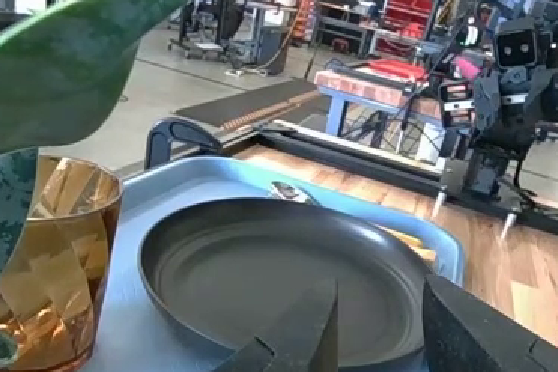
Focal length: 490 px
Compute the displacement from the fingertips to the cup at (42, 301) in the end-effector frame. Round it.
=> left: 0.17 metres; down: 0.07 metres; forward: 0.13 metres
